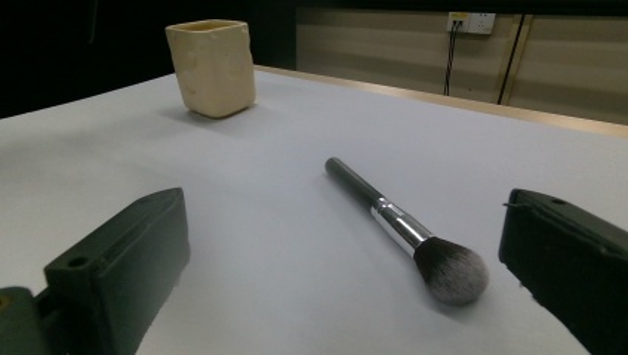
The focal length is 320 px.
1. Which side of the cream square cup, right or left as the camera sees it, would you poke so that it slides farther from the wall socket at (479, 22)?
right
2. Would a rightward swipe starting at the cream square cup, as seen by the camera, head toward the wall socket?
yes
